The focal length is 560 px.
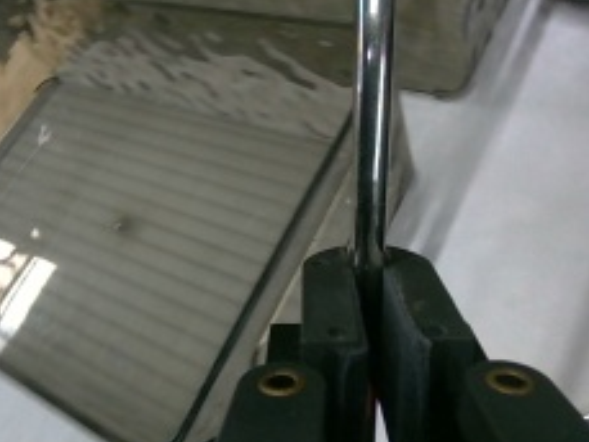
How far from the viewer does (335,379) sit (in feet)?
0.240

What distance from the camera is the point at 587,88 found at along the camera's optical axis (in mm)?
241

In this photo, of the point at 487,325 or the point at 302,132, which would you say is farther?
the point at 302,132

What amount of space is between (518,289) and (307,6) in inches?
5.92

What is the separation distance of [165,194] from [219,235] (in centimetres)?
4.4

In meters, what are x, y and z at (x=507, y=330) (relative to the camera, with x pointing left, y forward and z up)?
(-0.079, 0.201, -0.040)

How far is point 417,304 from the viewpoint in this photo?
3.17 inches

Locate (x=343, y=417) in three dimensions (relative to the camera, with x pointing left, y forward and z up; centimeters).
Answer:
(-0.7, 7.4, -2.7)

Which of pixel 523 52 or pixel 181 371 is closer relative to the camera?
pixel 181 371

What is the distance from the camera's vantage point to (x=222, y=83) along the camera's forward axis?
0.272 m

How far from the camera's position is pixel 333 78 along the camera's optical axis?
0.222 meters

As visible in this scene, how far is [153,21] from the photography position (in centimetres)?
25.3

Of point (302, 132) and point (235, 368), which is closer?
point (235, 368)

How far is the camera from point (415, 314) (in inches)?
3.04

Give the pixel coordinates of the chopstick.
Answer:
(371,101)

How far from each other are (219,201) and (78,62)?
0.444ft

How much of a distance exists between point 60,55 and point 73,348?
0.178m

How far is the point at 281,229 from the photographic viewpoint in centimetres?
25.4
